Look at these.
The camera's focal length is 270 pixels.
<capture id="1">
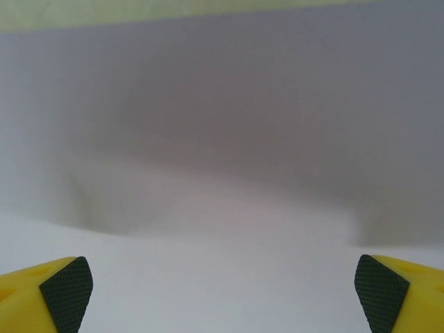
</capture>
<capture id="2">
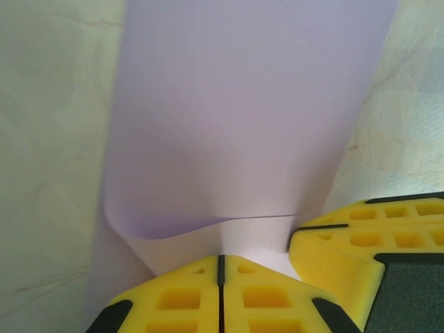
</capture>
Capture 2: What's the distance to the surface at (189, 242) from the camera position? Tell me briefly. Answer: Depth: 3.3 inches.
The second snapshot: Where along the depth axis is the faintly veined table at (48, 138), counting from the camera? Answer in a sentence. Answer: The camera is 2.1 inches from the faintly veined table at (48, 138).
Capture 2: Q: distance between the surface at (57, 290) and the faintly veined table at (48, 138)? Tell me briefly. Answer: approx 1.4 inches
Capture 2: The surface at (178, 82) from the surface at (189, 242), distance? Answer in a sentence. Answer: That's roughly 1.9 inches.
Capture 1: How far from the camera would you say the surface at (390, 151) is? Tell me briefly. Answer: Somewhere near 3.4 inches.
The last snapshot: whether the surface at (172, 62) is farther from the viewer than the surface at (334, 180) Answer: No
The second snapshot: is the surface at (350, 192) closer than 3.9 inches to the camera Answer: No
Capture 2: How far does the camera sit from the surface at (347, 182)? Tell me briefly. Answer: 5.3 inches from the camera.
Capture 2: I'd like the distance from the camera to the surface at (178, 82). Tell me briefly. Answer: Maybe 2.6 inches.
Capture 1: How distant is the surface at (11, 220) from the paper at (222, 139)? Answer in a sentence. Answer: It comes to 3.6 inches.
